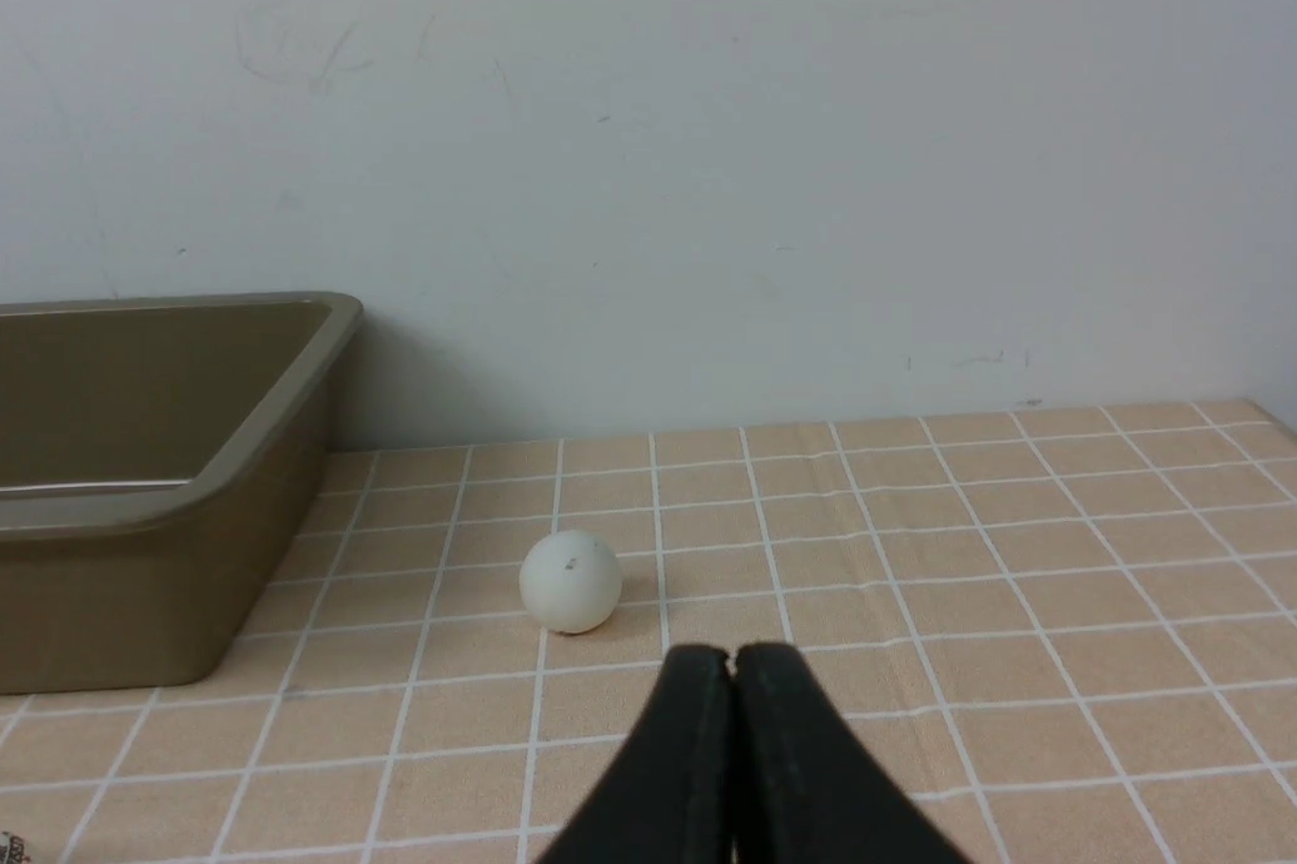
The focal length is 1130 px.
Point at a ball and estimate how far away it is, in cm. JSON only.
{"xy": [574, 567], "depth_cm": 42.5}
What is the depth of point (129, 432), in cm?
56.8
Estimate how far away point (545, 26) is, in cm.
51.8
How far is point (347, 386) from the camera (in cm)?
59.4
